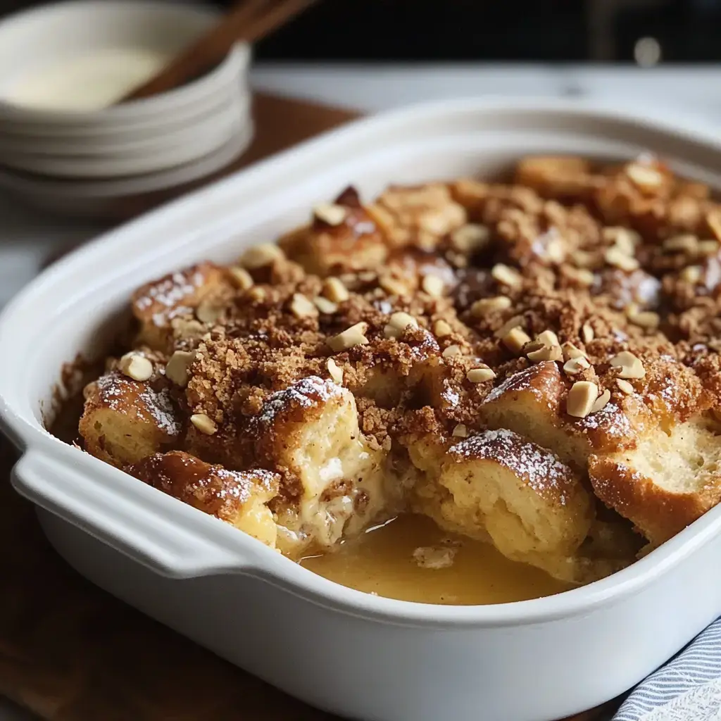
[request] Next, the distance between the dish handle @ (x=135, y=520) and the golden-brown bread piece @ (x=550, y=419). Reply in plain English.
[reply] Around 13.1 centimeters.
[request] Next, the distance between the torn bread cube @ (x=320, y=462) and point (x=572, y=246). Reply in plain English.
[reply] Around 16.5 centimeters.
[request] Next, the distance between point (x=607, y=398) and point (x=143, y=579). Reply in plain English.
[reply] Around 15.3 centimeters.
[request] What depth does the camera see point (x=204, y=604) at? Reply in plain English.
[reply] It's about 46.4 centimeters away.
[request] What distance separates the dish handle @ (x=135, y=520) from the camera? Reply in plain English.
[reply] I'd estimate 44.2 centimeters.
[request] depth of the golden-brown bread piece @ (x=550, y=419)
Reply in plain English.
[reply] Roughly 48.3 centimeters.
